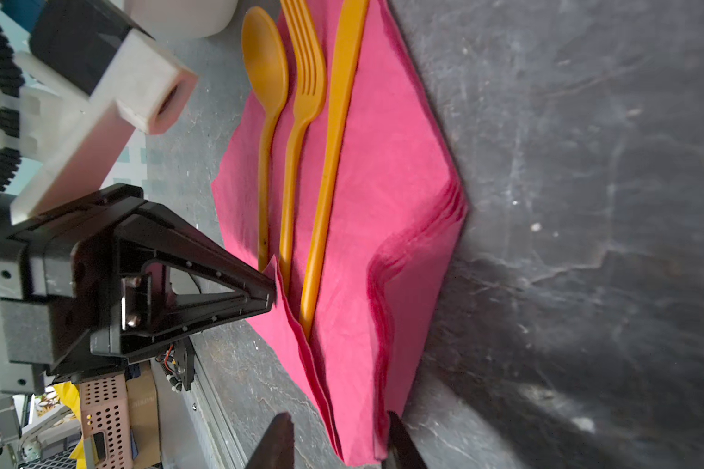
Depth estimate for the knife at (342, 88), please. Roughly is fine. Roughly 0.13 m
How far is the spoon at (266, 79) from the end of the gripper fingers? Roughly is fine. Roughly 0.16 m
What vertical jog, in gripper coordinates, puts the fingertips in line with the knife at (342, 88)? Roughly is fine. Up 0.09 m
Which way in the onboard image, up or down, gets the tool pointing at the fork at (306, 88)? Up
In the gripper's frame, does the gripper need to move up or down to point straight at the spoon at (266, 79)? Up
